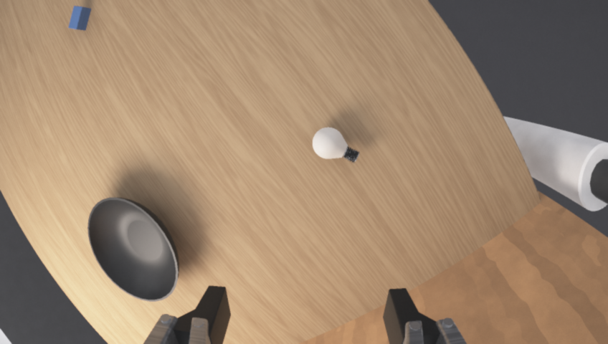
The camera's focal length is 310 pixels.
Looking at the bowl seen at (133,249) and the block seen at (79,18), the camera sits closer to the block.
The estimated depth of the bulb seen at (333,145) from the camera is 0.291 m.
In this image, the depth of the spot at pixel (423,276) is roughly 0.346 m.
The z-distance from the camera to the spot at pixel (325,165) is 0.328 m.
